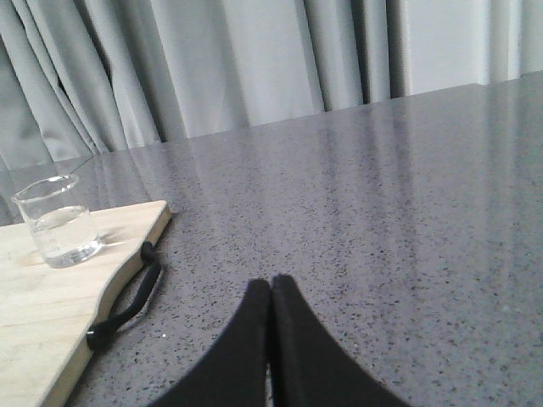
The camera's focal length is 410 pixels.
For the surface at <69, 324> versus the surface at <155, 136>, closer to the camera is the surface at <69, 324>.
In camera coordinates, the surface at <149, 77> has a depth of 71.0 centimeters.
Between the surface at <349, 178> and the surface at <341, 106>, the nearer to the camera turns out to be the surface at <349, 178>.
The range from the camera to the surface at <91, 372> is 23.6 centimeters.
